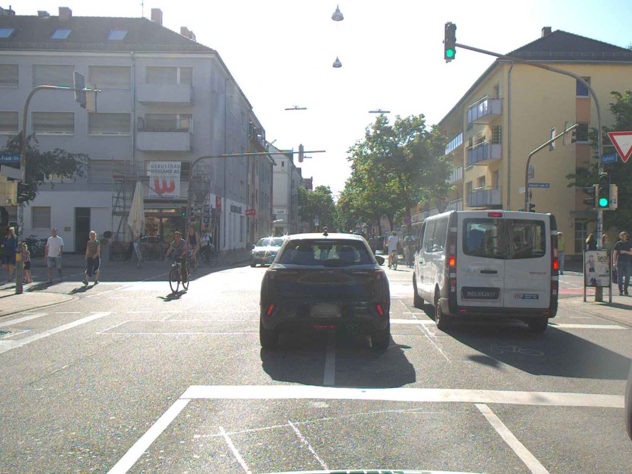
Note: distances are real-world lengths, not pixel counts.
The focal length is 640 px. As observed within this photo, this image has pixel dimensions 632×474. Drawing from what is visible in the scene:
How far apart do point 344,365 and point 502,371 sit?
1.84 metres

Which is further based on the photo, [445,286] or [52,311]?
[52,311]

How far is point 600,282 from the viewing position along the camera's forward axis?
15.8 m

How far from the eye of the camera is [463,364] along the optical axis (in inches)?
307

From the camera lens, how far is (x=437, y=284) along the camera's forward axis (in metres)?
11.1

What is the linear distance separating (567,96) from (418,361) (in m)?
36.4

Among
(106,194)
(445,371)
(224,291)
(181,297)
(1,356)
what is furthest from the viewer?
(106,194)

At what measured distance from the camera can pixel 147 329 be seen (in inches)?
423

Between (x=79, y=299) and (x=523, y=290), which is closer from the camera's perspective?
(x=523, y=290)

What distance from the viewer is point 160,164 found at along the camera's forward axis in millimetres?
38081

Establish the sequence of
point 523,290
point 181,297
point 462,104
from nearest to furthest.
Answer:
point 523,290, point 181,297, point 462,104

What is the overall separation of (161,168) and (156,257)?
16.7ft

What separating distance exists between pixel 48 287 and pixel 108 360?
13.0 metres

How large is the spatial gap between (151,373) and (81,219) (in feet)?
124

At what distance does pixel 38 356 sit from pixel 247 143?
4942 centimetres

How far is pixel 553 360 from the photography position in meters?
8.30

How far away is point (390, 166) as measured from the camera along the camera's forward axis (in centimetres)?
4660

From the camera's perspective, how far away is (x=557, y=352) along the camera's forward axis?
872 cm

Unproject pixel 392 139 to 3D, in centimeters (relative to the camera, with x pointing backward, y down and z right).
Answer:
(-5217, -768, 630)

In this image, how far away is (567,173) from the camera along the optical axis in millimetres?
39829

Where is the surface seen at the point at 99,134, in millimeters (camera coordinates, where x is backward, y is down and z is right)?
(-40842, -6162, -13585)

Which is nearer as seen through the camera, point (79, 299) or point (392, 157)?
point (79, 299)

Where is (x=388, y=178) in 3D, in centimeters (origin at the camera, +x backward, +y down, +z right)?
(-5118, -447, 580)
